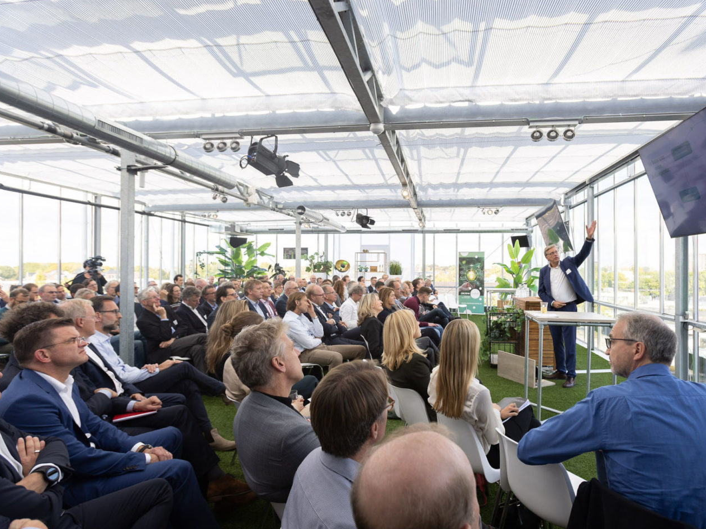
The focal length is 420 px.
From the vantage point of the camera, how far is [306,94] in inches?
169

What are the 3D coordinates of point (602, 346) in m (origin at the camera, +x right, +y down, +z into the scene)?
(4.78, 1.56, 8.15)

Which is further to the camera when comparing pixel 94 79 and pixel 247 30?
pixel 94 79

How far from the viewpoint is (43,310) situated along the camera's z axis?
2.77 metres

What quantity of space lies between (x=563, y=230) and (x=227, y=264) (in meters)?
9.25

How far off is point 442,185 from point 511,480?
7992mm

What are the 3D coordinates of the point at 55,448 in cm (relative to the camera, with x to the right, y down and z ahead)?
(-131, 81, 185)

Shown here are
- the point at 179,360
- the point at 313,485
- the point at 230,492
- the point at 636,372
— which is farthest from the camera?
the point at 179,360

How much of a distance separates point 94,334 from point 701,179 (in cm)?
513

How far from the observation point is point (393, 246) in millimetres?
19531

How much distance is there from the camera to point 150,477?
2.10 m

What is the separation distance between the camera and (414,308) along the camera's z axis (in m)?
7.55

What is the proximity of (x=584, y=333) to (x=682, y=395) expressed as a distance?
859cm

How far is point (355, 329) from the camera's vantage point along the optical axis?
5682 millimetres

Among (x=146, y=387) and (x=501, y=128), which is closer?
(x=146, y=387)

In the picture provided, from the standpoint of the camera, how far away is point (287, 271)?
737 inches

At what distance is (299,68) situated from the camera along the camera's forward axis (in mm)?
3675

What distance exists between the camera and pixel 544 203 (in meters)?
10.5

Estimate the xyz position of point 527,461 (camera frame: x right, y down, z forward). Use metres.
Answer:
(0.69, 0.78, 1.68)

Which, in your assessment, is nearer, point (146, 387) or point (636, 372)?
point (636, 372)

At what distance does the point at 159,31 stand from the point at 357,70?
4.85 feet

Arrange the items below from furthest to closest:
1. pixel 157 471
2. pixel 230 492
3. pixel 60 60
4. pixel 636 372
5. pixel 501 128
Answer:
pixel 501 128 > pixel 60 60 > pixel 230 492 > pixel 157 471 > pixel 636 372

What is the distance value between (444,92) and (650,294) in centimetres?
483
